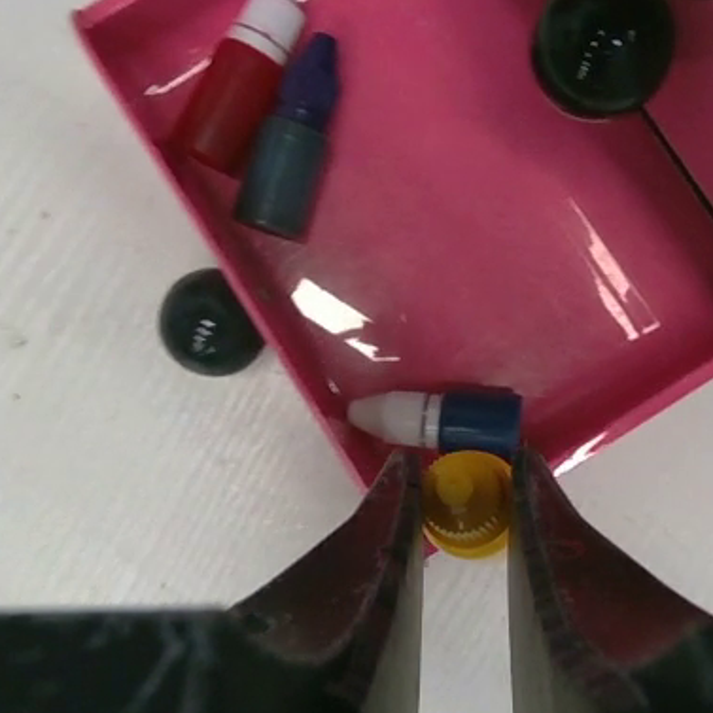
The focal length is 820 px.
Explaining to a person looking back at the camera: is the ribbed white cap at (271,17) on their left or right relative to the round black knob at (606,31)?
right

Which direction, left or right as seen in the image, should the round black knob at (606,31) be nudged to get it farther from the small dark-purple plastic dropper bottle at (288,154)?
right

